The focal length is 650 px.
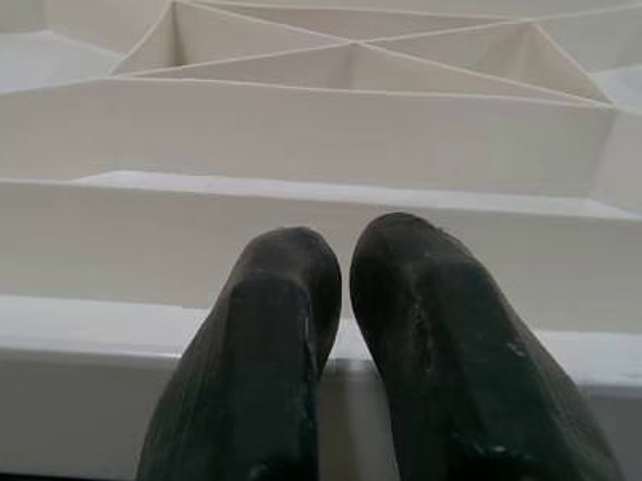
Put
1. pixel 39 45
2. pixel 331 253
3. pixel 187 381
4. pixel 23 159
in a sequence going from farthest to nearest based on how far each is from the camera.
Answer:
1. pixel 39 45
2. pixel 23 159
3. pixel 331 253
4. pixel 187 381

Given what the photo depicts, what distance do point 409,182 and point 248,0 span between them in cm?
18.8

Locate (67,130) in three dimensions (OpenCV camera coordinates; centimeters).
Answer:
(-8.6, -3.7, 21.4)

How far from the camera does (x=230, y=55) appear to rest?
298mm

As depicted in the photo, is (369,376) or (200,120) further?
(200,120)

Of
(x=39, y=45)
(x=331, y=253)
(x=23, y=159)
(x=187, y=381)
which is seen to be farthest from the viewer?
(x=39, y=45)

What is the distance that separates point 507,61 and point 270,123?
141 mm

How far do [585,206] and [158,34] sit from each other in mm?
188

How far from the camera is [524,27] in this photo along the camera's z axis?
0.30 metres

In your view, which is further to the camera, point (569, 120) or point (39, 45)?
point (39, 45)

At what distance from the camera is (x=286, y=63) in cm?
25.3

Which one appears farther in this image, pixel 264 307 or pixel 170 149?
pixel 170 149

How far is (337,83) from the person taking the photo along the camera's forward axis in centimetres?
26.5

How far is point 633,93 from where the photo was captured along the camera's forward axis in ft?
1.09

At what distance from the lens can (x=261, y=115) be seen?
0.23 metres

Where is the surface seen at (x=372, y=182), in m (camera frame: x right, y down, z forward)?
(0.019, -0.021, 0.235)

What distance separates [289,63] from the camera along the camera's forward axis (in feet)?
0.83

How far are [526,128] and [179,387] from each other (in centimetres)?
19.7

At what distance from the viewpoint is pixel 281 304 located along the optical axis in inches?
2.75

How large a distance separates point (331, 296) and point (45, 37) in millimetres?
324

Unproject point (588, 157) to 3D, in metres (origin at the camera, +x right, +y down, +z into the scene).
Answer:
(0.095, -0.030, 0.234)

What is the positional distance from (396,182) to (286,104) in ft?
0.16

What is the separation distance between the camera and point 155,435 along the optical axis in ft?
0.21
